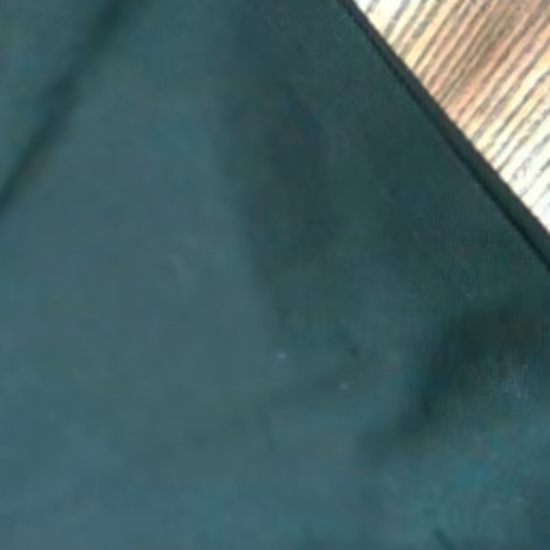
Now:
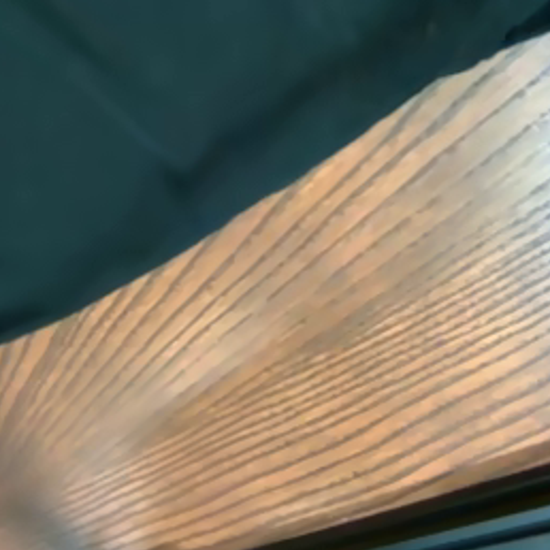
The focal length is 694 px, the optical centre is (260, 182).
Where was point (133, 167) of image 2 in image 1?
out of view
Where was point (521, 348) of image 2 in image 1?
out of view
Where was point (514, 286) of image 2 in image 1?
out of view
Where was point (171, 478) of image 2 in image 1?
out of view
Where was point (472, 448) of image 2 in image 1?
out of view
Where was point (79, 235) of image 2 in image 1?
out of view
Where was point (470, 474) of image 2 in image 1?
out of view
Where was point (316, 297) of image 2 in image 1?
out of view
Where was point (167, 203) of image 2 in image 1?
out of view
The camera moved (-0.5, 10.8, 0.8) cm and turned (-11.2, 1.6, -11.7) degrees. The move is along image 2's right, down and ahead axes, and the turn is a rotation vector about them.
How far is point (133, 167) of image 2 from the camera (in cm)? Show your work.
Match in image 1: out of view, so can't triangulate
Depth ≈ 27.2 cm
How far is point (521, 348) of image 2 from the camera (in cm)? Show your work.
Match in image 1: out of view, so can't triangulate
Depth ≈ 24.5 cm
